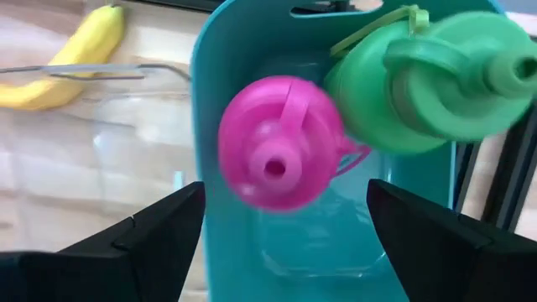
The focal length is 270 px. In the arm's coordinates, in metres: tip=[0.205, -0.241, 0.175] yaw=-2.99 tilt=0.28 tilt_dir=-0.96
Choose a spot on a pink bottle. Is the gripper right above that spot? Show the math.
Pink bottle: at (277, 143)
Going straight down, the gripper lands at: (295, 188)
Gap right in the picture: about -0.007 m
Gap up in the picture: about 0.020 m
Picture right, in the arm's axes = (cos(yaw), sin(yaw)) = (cos(-2.99), sin(-2.99)) = (-0.989, -0.151)
Picture up, in the arm's axes = (-sin(yaw), cos(yaw)) = (0.151, -0.989)
Move = gap right * picture right + gap up * picture up = -0.007 * (-0.989, -0.151) + 0.020 * (0.151, -0.989) = (0.010, -0.019) m
New position = tip + move = (0.205, -0.241) + (0.010, -0.019) = (0.215, -0.260) m
Length of the move = sqrt(0.010^2 + (-0.019)^2) = 0.021 m
Lined up (within 0.02 m)? 0.021 >= 0.02, so no
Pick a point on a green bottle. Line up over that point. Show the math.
Green bottle: at (428, 80)
Going straight down, the gripper lands at: (295, 188)
Gap right in the picture: about 0.051 m
Gap up in the picture: about 0.046 m
Picture right, in the arm's axes = (cos(yaw), sin(yaw)) = (cos(-2.99), sin(-2.99)) = (-0.989, -0.151)
Picture up, in the arm's axes = (-sin(yaw), cos(yaw)) = (0.151, -0.989)
Move = gap right * picture right + gap up * picture up = 0.051 * (-0.989, -0.151) + 0.046 * (0.151, -0.989) = (-0.043, -0.053) m
New position = tip + move = (0.205, -0.241) + (-0.043, -0.053) = (0.162, -0.294) m
Length of the move = sqrt((-0.043)^2 + (-0.053)^2) = 0.068 m
Lined up already (within 0.02 m)? 0.068 >= 0.02, so no
